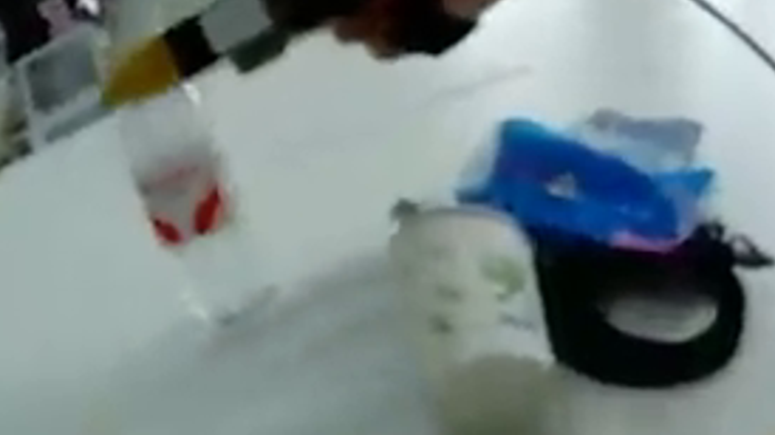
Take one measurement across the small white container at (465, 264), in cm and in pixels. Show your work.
Physical span ≈ 5.2 cm
Edges: (413, 336), (541, 310)
Span in the image = √((541 − 413)² + (336 − 310)²) = 131 px
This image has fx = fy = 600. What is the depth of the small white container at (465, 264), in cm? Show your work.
Depth = focal length × physical span ÷ span in the image = 600 × 5.2 ÷ 131 = 23.8 cm
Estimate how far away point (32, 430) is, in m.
0.29
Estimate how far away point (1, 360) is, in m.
0.36
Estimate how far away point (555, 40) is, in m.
0.77
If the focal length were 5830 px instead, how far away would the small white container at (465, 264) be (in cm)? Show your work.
Depth = focal length × physical span ÷ span in the image = 5830 × 5.2 ÷ 131 = 231.4 cm
